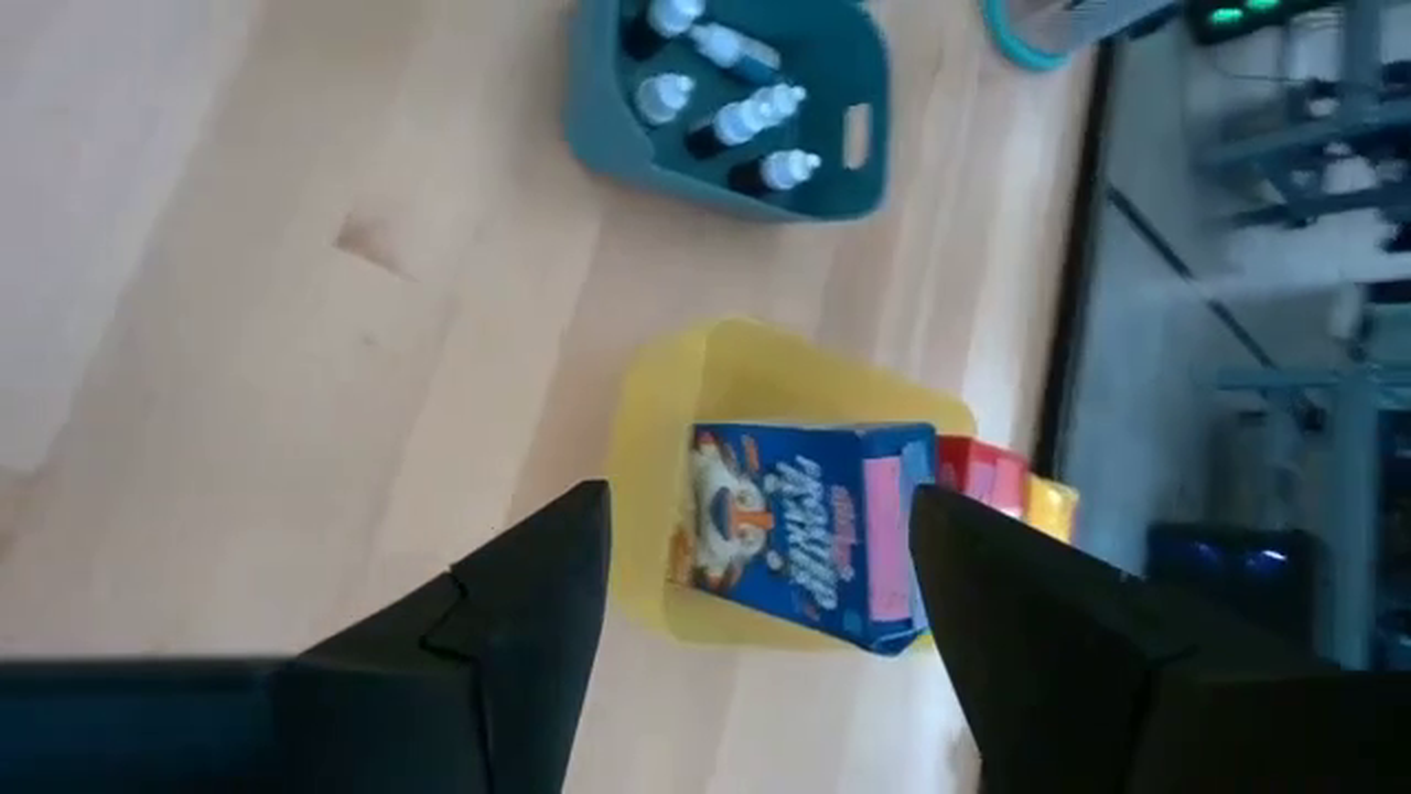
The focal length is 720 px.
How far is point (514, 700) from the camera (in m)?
0.067
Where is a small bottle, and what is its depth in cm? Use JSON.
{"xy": [777, 173], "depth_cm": 33.6}
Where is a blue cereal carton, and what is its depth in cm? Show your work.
Position in the image: (790, 537)
Endpoints: (796, 623), (810, 425)
Size in pixels = sqrt((810 - 796)^2 + (623 - 425)^2) = 198 px
Actual size: about 7.5 cm
Depth = focal length * actual size / size in pixels = 720 * 7.5 / 198 = 27.3 cm
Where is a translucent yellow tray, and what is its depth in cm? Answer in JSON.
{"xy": [733, 371], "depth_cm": 35.6}
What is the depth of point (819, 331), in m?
0.402
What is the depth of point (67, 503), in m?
0.209
